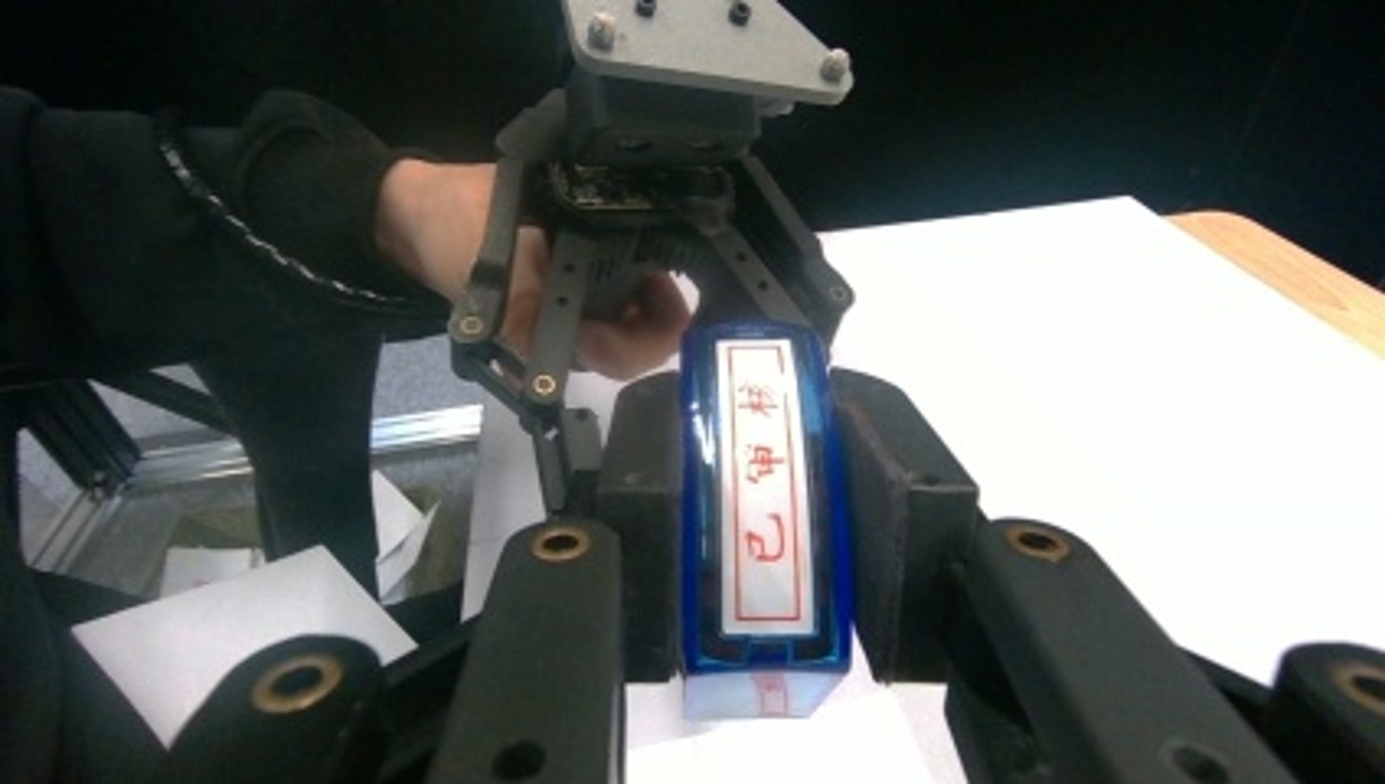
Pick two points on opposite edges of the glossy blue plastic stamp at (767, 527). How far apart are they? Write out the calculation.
Physical span ≈ 5.2 cm
Edges: (767, 325), (767, 713)
Span in the image = 713 − 325 = 388 px
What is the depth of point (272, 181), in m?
0.277
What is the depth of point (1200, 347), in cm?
40.8
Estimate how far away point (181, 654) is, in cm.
29.4
